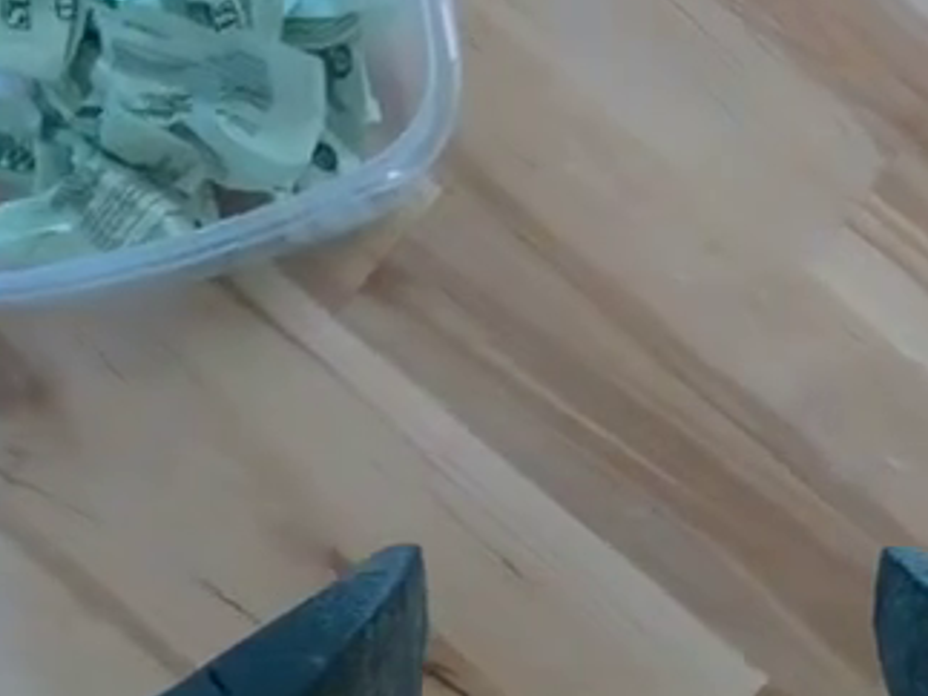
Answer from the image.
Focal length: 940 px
**Which way to the container at (101, 76) from the tool tip, left or right?**
left

**vertical offset of the container at (101, 76) from the tool axis in the gripper's own frame, in mm?**
up: 55

**How far must you still advance to be level with the container at (101, 76), in mm?**
134

